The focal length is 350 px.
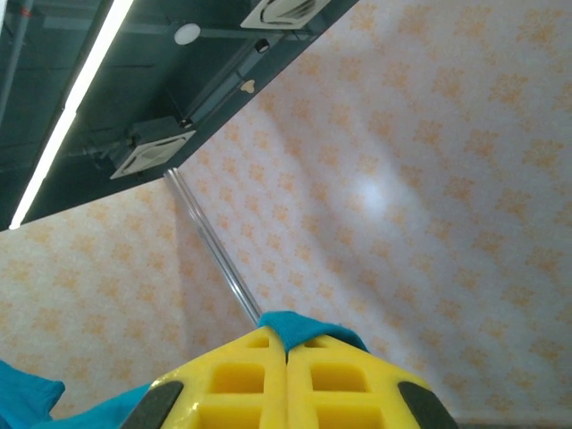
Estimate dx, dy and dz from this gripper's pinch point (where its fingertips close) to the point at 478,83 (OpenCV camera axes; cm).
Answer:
(32.1, -25.3, 49.5)

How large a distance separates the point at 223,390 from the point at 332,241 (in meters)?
0.814

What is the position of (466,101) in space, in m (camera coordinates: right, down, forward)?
(0.309, -0.193, 0.608)

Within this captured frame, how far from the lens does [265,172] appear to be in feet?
2.980

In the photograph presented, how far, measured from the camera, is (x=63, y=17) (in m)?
2.341

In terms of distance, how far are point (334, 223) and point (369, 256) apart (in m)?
0.112

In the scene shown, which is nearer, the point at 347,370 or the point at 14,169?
the point at 347,370

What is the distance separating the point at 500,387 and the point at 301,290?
0.515 m

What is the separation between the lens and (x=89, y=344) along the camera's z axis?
79.0 cm

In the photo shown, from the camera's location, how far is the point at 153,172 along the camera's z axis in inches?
194.63

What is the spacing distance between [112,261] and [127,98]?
3.440 metres

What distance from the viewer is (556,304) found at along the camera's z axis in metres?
0.646

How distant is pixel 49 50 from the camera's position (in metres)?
2.507

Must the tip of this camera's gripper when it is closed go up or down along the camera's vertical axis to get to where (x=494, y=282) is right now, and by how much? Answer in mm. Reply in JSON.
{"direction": "down", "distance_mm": 108}

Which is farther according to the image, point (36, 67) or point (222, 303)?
point (36, 67)

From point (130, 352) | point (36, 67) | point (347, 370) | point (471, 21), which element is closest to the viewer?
point (347, 370)

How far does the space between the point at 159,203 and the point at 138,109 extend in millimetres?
3484

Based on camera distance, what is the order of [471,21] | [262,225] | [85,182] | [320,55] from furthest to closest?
[85,182] > [262,225] > [320,55] > [471,21]

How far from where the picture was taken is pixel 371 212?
30.99 inches

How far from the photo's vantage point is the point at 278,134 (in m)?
0.846

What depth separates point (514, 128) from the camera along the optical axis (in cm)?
58.4

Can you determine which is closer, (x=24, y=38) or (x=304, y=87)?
(x=304, y=87)

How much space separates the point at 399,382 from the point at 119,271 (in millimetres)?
953

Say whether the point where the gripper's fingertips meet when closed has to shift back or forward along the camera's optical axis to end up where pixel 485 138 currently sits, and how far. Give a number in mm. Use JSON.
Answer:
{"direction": "forward", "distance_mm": 519}

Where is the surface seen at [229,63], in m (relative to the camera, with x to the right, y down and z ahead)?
(-0.666, -1.626, 3.831)

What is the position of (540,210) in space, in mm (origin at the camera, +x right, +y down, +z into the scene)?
(440, -2, 607)

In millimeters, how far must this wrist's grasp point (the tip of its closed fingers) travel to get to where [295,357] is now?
21
